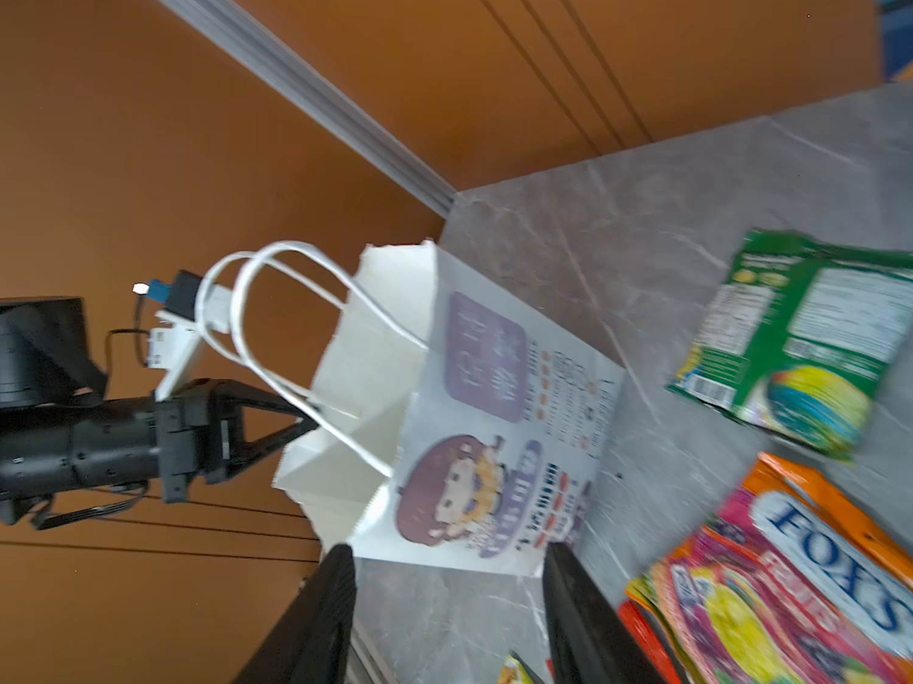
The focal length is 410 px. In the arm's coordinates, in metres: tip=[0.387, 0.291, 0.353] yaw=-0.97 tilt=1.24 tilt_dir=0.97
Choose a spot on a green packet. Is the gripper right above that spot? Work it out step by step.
Green packet: at (815, 308)
Going straight down, the gripper lands at: (773, 609)
Offset right in the image ≈ 0.100 m
Offset up in the image ≈ 0.179 m
Image right, in the arm's axes = (cos(yaw), sin(yaw)) = (cos(-0.97), sin(-0.97)) = (0.565, -0.825)
Image up, in the arm's axes = (-sin(yaw), cos(yaw)) = (0.825, 0.565)
Move = offset right * image right + offset up * image up = 0.100 * (0.565, -0.825) + 0.179 * (0.825, 0.565) = (0.204, 0.019) m
Target = tip + move = (0.387, 0.291) + (0.204, 0.019) = (0.591, 0.310) m
Length of the move = sqrt(0.204^2 + 0.019^2) = 0.205 m
Lined up (within 0.02 m)? 0.205 >= 0.02, so no
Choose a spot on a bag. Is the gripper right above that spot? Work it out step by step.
Bag: at (475, 414)
Going straight down, the gripper lands at: (773, 609)
Offset right in the image ≈ -0.092 m
Offset up in the image ≈ 0.102 m
Image right, in the arm's axes = (cos(yaw), sin(yaw)) = (cos(-0.97), sin(-0.97)) = (0.565, -0.825)
Image up, in the arm's axes = (-sin(yaw), cos(yaw)) = (0.825, 0.565)
Move = offset right * image right + offset up * image up = -0.092 * (0.565, -0.825) + 0.102 * (0.825, 0.565) = (0.032, 0.134) m
Target = tip + move = (0.387, 0.291) + (0.032, 0.134) = (0.419, 0.425) m
Length of the move = sqrt(0.032^2 + 0.134^2) = 0.138 m
Lined up (within 0.02 m)? 0.138 >= 0.02, so no
